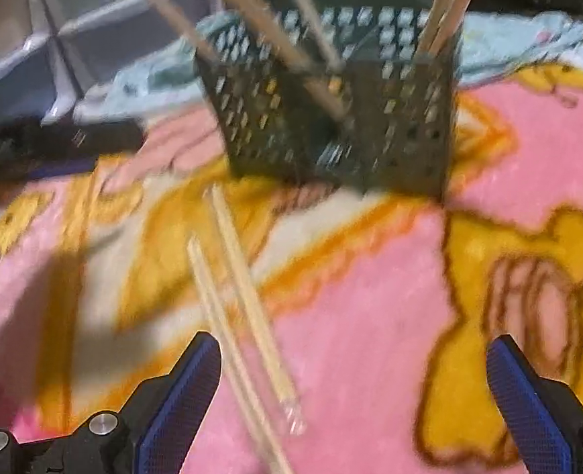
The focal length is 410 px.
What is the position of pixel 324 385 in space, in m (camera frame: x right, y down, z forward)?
(0.015, 0.074, 0.196)

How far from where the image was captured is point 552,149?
0.28 m

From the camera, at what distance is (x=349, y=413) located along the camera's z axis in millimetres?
182

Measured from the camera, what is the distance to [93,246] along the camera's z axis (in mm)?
320

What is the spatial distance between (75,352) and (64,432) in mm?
58

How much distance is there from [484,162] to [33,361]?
369 mm

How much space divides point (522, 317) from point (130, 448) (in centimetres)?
19.9

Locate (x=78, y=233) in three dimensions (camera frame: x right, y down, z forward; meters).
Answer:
(-0.195, -0.002, 0.340)

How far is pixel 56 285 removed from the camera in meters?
0.30

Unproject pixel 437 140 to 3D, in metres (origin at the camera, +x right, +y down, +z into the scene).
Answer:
(0.089, -0.060, 0.237)

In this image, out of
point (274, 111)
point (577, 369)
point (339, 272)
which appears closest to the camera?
point (577, 369)

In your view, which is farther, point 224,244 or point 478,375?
point 224,244

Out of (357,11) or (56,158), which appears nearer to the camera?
(56,158)

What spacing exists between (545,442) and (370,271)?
6.96 inches

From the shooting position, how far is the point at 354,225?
270 millimetres

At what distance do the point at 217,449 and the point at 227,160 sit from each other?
0.730ft

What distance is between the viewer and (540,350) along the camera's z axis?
0.18 metres

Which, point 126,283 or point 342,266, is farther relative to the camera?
point 126,283

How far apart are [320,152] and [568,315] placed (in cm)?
20.0

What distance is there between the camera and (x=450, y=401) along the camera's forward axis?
174mm

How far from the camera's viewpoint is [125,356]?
0.23m

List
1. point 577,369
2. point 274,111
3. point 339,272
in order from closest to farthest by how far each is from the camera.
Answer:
point 577,369
point 339,272
point 274,111

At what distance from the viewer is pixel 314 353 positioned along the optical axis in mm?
211
